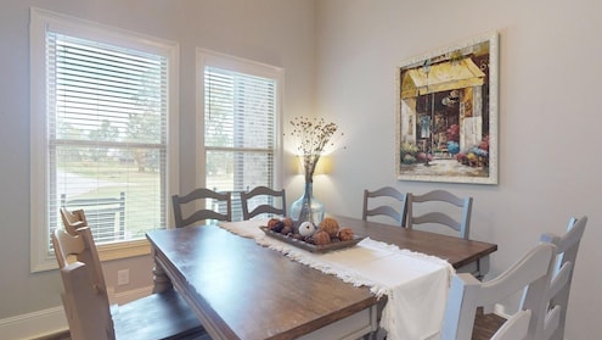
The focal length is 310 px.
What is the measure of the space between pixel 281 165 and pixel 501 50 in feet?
7.29

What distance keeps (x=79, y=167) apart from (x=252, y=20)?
2.13 m

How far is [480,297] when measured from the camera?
0.55 meters

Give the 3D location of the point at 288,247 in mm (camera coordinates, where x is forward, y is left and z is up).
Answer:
(1443, 57, -364)

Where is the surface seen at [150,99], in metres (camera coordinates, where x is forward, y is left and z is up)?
(2.67, 1.30, 0.61)

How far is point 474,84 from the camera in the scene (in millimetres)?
2151

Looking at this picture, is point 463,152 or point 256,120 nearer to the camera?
point 463,152

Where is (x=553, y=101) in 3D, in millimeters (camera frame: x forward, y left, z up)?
(1835, -1518, 409)

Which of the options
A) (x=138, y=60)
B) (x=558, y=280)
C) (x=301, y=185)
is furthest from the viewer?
(x=301, y=185)

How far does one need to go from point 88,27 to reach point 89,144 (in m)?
0.89

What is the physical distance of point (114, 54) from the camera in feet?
8.23

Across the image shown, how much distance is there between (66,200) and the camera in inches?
91.0

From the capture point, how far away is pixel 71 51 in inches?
91.4

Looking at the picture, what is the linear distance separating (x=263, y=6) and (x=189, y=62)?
1.10 metres

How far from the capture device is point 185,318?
54.8 inches

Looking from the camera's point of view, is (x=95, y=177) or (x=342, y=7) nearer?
(x=95, y=177)

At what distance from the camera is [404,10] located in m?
2.69

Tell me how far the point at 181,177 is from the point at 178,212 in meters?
0.72

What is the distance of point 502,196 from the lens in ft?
6.79

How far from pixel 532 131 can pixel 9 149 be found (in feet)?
11.3

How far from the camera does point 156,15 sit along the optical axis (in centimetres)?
266

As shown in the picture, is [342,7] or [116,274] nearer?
[116,274]

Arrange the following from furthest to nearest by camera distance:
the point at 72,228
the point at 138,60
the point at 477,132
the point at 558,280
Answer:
1. the point at 138,60
2. the point at 477,132
3. the point at 72,228
4. the point at 558,280
